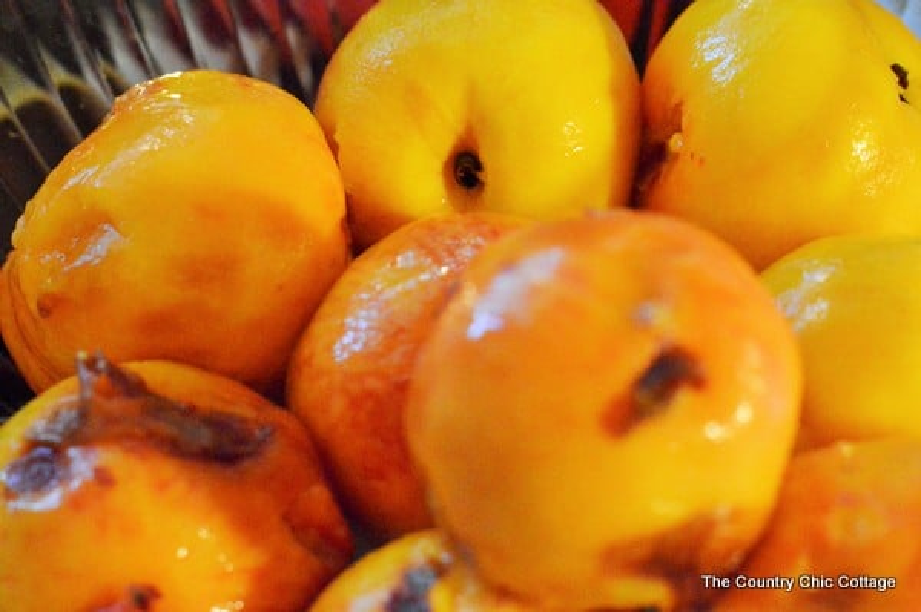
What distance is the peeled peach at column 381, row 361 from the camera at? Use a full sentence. The scene depth at the peeled peach at column 381, row 361 is 27.7cm.
